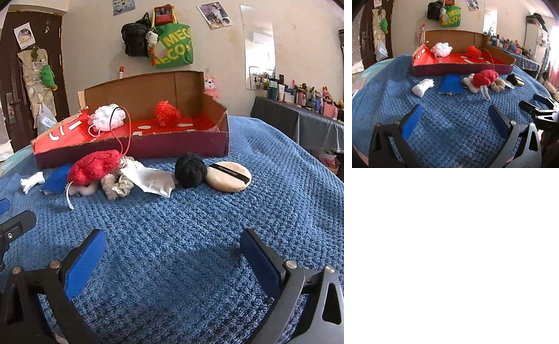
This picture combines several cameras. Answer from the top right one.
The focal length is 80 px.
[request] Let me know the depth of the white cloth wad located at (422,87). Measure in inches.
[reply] 5.9 inches.
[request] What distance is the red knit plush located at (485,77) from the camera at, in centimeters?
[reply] Somewhere near 16.1 centimeters.
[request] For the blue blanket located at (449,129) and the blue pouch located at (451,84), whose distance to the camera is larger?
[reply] The farther one is the blue pouch.
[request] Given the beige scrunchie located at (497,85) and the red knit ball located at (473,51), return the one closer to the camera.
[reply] the beige scrunchie
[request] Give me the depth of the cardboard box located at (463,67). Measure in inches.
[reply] The depth is 8.3 inches.
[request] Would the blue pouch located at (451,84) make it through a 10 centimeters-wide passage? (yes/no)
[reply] yes
